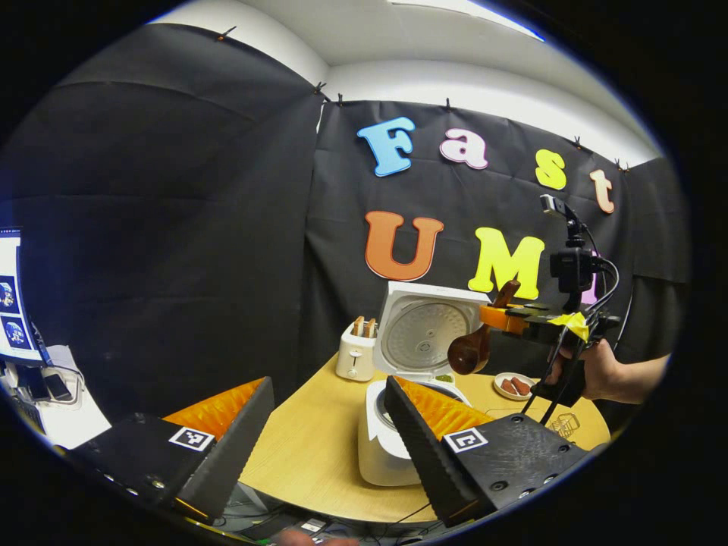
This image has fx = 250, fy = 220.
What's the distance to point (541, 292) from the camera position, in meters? It's about 0.84 meters away.
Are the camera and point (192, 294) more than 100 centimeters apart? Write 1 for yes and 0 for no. 0
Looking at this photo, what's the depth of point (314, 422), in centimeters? The camera is 45 centimeters from point (314, 422).
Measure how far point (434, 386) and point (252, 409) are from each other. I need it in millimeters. Best guess: 476 millimeters.
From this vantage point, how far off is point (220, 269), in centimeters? Around 65 centimeters.
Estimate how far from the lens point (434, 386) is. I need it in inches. Around 18 inches.
